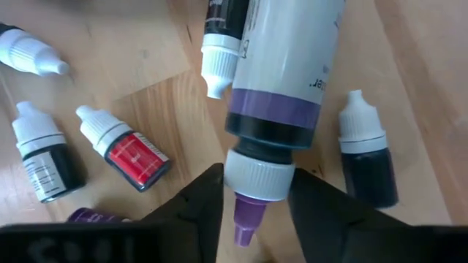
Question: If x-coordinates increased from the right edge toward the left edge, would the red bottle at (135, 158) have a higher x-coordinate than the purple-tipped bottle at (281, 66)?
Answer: Yes.

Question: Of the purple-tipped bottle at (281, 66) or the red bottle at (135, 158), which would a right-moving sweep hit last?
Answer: The purple-tipped bottle.

